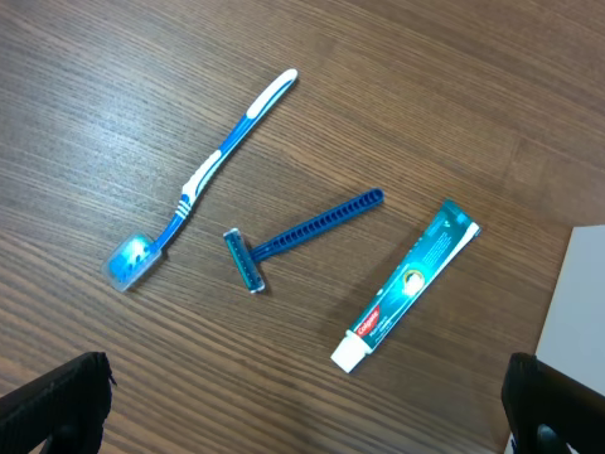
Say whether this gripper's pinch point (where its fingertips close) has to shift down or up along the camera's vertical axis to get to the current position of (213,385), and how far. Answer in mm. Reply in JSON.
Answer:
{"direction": "down", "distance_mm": 72}

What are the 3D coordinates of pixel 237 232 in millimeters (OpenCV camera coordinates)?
(-43, 4, 272)

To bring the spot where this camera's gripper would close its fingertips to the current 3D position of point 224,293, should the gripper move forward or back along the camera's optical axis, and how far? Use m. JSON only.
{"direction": "forward", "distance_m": 0.183}

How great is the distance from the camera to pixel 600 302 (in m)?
0.264

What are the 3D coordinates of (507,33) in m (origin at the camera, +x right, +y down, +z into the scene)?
(0.164, -0.155, 0.322)

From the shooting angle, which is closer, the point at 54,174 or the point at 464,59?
the point at 54,174

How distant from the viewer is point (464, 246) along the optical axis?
0.304 metres

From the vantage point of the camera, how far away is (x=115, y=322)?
0.879 feet

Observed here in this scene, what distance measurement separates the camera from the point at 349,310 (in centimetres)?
28.9

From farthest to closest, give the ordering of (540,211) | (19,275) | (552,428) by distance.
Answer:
1. (540,211)
2. (19,275)
3. (552,428)

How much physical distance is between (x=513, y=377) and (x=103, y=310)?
0.823ft

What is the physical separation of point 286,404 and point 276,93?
21.5cm

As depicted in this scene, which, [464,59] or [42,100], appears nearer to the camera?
[42,100]

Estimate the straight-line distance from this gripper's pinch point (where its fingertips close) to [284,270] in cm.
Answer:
19.0

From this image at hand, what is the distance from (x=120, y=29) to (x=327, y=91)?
150mm

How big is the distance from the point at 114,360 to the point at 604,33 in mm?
454

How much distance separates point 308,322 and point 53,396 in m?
0.217

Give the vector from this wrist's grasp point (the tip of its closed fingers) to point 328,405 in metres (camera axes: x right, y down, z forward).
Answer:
(0.017, 0.090, 0.187)

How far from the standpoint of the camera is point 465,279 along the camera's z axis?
302 mm

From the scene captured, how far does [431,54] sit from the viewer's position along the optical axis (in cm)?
31.2

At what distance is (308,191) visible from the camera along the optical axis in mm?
292

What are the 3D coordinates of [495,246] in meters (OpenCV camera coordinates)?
(0.147, 0.015, 0.307)

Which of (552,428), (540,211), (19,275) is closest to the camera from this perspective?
(552,428)

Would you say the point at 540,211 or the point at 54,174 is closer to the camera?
the point at 54,174

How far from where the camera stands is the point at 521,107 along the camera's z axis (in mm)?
319

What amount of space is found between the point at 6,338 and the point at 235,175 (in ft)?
0.583

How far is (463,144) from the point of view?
31.0 centimetres
